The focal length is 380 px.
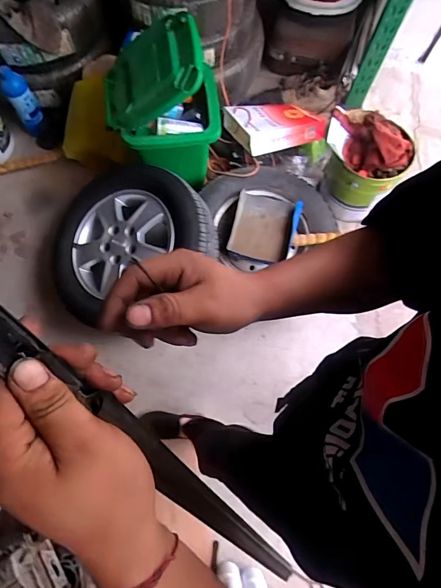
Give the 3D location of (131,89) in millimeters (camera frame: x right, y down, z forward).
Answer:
(-299, -688, 1287)

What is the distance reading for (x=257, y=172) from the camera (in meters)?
1.559

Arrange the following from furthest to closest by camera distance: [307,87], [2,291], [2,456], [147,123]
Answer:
[307,87] > [2,291] > [147,123] > [2,456]

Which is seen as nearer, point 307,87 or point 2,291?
point 2,291

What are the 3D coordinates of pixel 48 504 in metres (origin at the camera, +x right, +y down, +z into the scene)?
(-0.084, 0.103, 0.187)

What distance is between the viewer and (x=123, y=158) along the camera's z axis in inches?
68.99

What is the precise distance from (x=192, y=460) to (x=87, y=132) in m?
1.428

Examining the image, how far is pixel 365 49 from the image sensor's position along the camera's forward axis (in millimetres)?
1728

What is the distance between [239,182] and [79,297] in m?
0.758

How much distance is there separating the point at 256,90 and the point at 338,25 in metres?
0.466

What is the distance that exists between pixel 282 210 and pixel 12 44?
4.098ft

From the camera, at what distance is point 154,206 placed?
1.341 meters

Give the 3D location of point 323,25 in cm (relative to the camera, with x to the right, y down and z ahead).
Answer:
(48.1, -125.7, 179.2)

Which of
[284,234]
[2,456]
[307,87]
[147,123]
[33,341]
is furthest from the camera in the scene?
[307,87]

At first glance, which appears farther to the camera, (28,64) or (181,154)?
(28,64)

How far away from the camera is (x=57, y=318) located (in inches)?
50.97

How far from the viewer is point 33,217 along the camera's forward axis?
1675mm

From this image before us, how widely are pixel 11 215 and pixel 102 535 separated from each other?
5.783 ft

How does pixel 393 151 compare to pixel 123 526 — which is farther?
pixel 393 151

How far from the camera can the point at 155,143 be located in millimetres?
1343

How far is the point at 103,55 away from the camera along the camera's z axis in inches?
66.07

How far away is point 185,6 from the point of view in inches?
59.21

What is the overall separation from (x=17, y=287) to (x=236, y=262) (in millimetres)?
953
